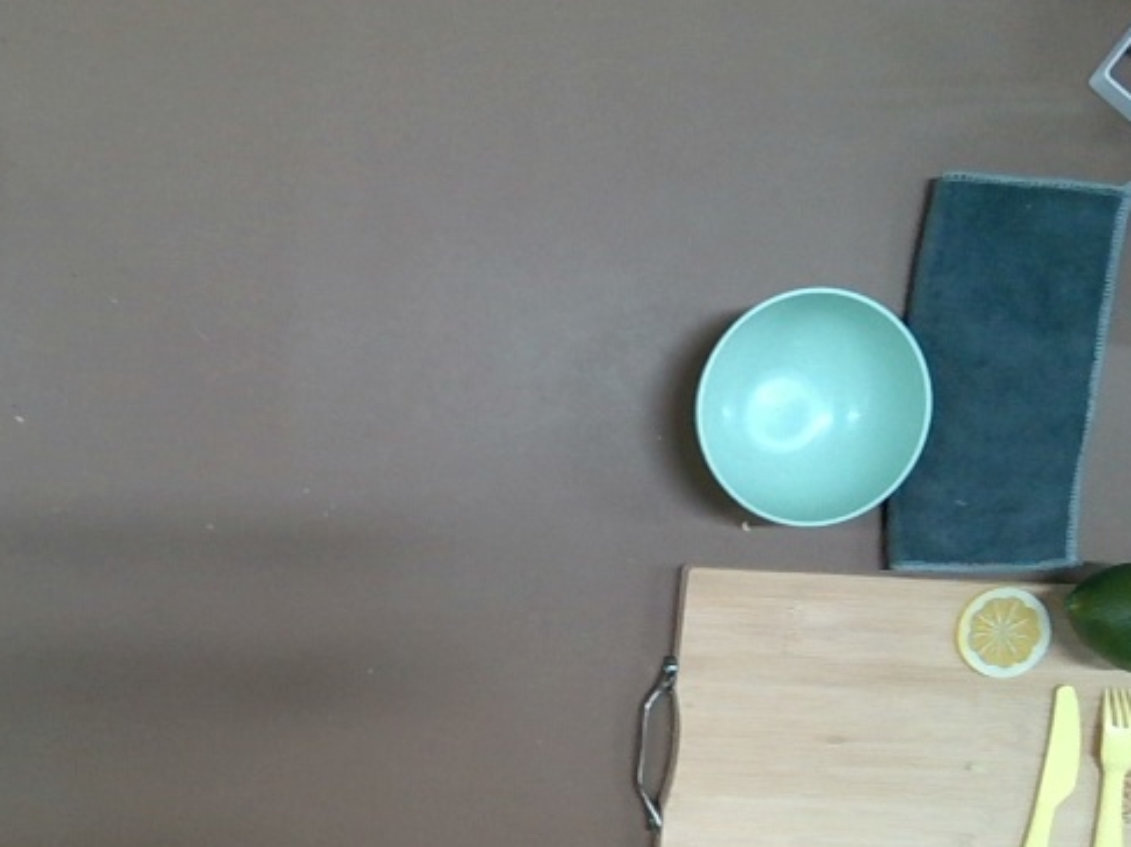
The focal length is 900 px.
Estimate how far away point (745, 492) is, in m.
0.528
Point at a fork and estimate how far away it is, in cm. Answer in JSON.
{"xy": [1120, 703], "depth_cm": 57.3}
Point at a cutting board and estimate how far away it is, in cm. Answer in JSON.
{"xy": [855, 776], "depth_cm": 58.1}
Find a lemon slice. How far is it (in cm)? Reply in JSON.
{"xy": [1006, 622], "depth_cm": 56.5}
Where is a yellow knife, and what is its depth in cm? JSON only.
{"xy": [1062, 752], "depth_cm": 57.9}
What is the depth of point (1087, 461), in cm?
56.6
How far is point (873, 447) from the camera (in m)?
0.530
